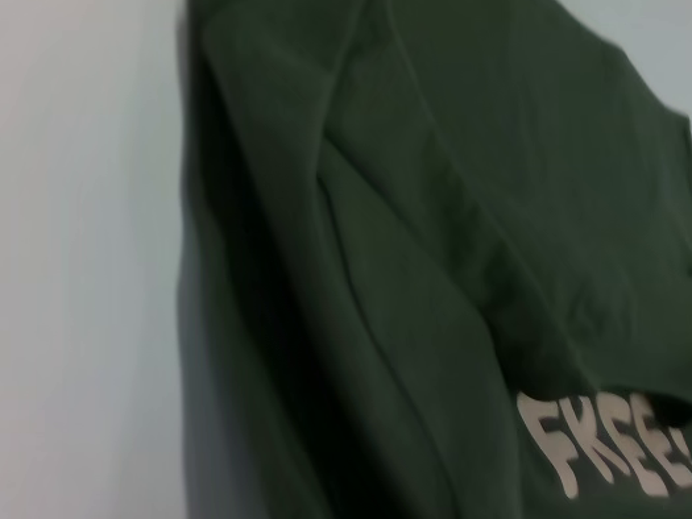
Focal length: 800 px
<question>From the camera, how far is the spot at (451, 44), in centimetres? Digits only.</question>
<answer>39.9</answer>
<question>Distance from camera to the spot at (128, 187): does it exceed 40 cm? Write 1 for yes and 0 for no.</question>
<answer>0</answer>
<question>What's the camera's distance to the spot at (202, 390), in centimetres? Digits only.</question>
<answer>20.9</answer>
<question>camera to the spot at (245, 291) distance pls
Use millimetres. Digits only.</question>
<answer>232</answer>
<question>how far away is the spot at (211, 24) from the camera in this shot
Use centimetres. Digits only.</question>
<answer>24.7</answer>
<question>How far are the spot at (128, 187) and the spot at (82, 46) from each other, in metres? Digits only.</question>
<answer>0.039</answer>
